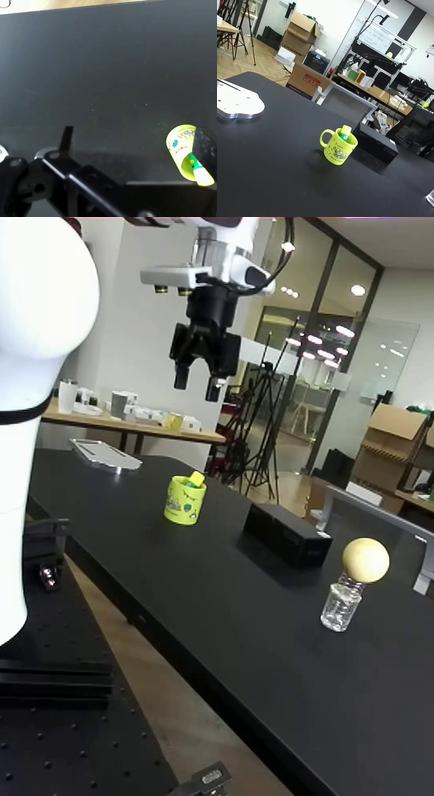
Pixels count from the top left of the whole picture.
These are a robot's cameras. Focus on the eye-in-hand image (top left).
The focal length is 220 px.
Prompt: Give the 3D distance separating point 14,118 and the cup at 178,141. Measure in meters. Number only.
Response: 0.370

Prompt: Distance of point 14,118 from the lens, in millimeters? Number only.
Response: 497

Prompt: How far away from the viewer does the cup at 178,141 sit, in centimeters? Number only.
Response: 48.5

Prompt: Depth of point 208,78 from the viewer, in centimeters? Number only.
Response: 48.6

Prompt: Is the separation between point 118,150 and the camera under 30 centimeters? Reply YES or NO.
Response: NO.

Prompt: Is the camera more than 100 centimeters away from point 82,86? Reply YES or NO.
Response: NO.

